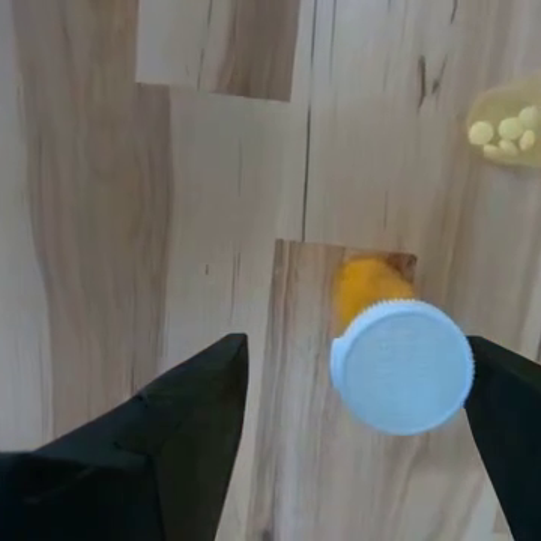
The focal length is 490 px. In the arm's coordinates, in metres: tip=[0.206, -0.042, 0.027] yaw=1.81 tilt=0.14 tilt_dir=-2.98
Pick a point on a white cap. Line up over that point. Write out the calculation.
White cap: pixel (400, 358)
Where the gripper would land: (363, 359)
Offset right in the image: about 0.005 m
Offset up in the image: about 0.008 m
Image right, in the arm's axes = (cos(yaw), sin(yaw)) = (cos(1.81), sin(1.81)) = (-0.237, 0.972)
Image up, in the arm's axes = (-sin(yaw), cos(yaw)) = (-0.972, -0.237)
Move = offset right * image right + offset up * image up = 0.005 * (-0.237, 0.972) + 0.008 * (-0.972, -0.237) = (-0.009, 0.003) m
Target = tip + move = (0.206, -0.042) + (-0.009, 0.003) = (0.197, -0.039) m
Length of the move = sqrt((-0.009)^2 + 0.003^2) = 0.009 m
Lined up already (within 0.02 m)? 0.009 < 0.02, so yes
